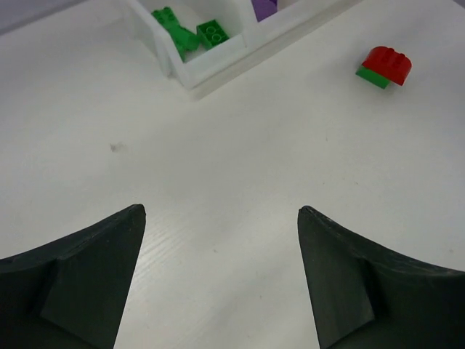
Suppose the green brick @ (165, 16) was the goal and the gripper had been traveling to the left as the camera sees it. Has it stopped short or overshot? -> stopped short
Seen from the wrist camera, if the gripper carried a box over to the green brick @ (165, 16), which way would the gripper move, right or left? -> left
